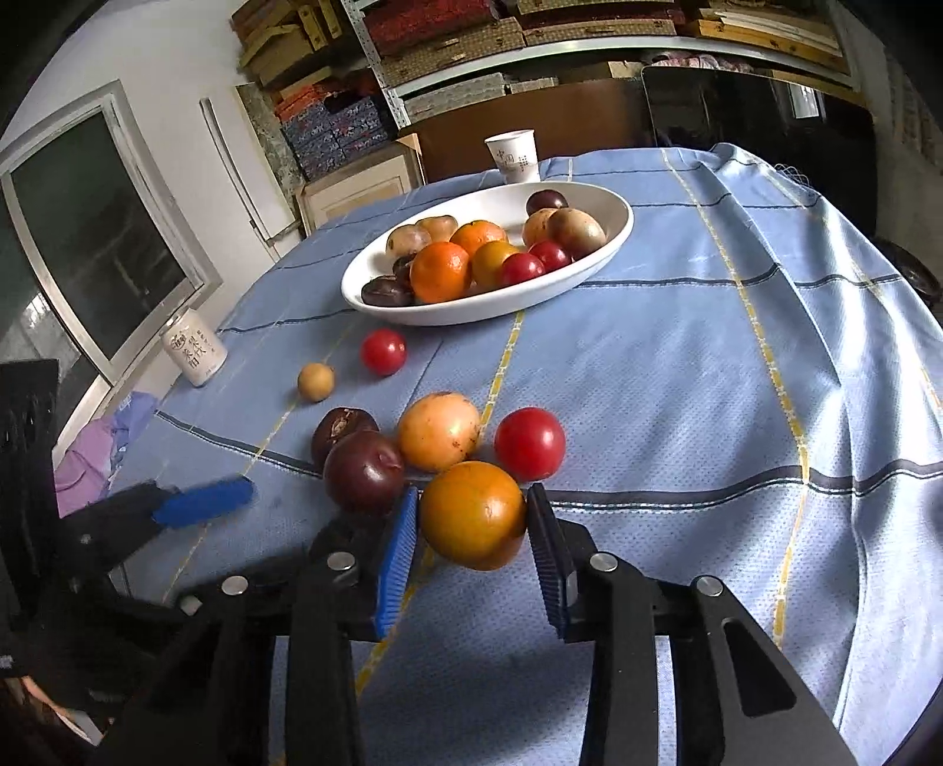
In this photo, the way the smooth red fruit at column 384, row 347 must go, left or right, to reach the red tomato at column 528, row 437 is right.
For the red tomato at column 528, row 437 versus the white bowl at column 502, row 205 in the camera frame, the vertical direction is down.
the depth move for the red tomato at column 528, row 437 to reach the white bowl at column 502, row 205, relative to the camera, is farther
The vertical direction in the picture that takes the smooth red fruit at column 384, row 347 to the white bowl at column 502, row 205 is up.
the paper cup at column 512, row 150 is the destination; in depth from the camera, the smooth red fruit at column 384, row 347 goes farther
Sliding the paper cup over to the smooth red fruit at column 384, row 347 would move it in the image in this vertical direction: down.
